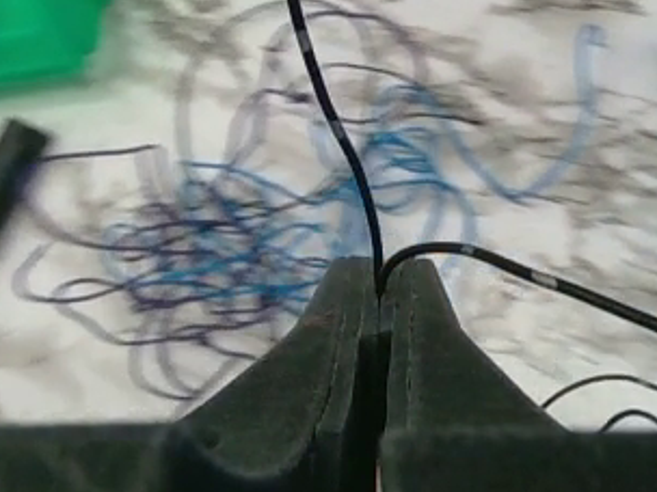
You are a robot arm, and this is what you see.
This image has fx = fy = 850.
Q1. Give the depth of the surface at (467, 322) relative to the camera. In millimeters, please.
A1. Around 377 millimeters

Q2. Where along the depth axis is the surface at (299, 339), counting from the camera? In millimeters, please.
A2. Around 105 millimeters

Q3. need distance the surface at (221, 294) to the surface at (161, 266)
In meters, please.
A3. Around 0.038 meters

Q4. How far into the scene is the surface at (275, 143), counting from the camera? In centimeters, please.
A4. Around 43.1 centimeters

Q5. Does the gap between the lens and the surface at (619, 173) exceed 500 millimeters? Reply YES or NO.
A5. NO

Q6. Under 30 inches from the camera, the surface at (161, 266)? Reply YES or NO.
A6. YES

